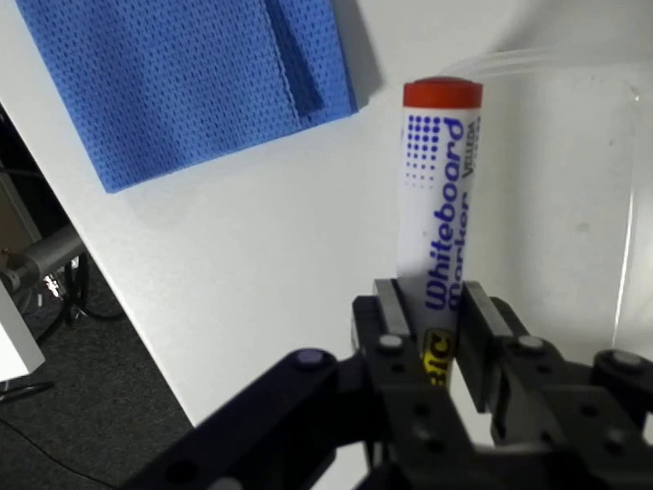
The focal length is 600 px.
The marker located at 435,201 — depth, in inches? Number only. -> 5.9
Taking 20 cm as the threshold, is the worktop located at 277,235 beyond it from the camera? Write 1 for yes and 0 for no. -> 1
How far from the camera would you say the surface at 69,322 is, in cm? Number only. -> 92.8
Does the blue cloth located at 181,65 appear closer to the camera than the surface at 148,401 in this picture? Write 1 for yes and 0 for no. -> 1
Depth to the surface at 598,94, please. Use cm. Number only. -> 25.7
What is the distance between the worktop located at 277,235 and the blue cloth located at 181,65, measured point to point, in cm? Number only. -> 9.1
